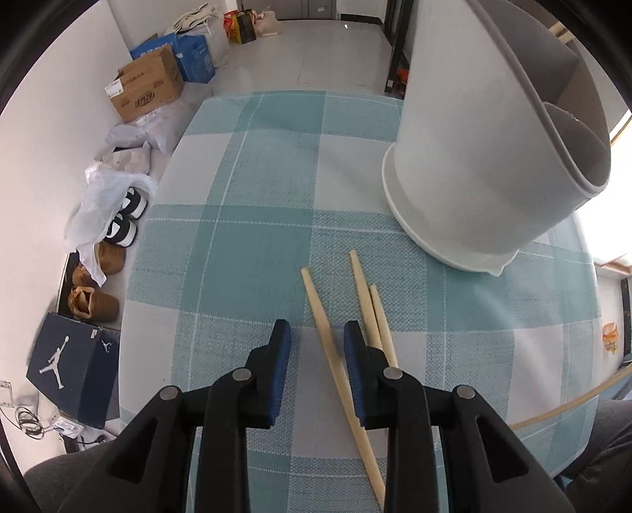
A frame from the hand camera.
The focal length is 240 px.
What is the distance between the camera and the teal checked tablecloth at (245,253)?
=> approx. 13.9 centimeters
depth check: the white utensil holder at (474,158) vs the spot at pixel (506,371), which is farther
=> the spot at pixel (506,371)
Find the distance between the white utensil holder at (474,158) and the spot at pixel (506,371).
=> approx. 13.7 centimeters
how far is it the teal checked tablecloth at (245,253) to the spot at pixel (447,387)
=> approx. 14.4 centimeters
